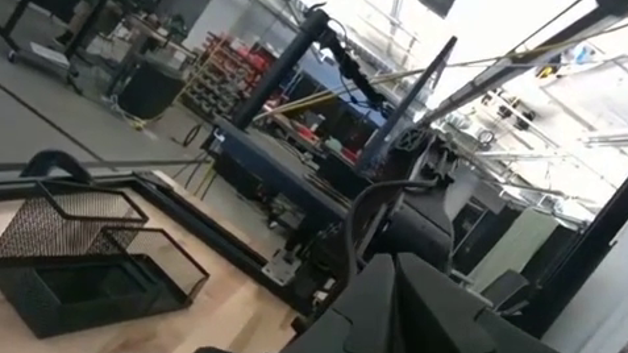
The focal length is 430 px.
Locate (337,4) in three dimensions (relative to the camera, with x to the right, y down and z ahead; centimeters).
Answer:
(26.0, -179.4, 454.8)

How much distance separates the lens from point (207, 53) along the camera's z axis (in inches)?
176.10

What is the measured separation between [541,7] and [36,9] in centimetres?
454.6

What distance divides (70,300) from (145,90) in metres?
4.418

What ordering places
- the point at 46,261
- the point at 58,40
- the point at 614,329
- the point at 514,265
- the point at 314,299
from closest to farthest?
the point at 46,261 → the point at 314,299 → the point at 614,329 → the point at 514,265 → the point at 58,40

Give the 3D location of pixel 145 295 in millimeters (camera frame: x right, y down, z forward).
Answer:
(-194, 139, 507)

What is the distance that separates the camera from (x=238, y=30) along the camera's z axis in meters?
4.479

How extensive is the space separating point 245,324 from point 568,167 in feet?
15.151

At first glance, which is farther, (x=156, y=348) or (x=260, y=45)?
(x=260, y=45)

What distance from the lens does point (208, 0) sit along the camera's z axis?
4.465m

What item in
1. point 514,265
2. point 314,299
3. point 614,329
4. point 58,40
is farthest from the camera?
point 58,40

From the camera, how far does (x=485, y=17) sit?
12.536 feet

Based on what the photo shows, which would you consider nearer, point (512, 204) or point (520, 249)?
point (520, 249)

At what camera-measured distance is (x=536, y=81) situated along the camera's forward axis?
4.349 m

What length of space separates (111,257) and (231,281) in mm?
237

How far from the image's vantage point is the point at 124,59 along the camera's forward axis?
446.1 centimetres

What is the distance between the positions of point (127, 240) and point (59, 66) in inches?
176.98

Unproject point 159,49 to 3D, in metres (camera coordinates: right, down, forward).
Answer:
(-1.519, -1.258, 4.475)

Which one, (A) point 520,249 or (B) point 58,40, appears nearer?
(A) point 520,249

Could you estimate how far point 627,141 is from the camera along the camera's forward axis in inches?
143.51

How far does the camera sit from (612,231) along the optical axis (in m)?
0.718

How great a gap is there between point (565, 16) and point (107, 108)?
13.513 ft

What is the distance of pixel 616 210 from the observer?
0.718 metres
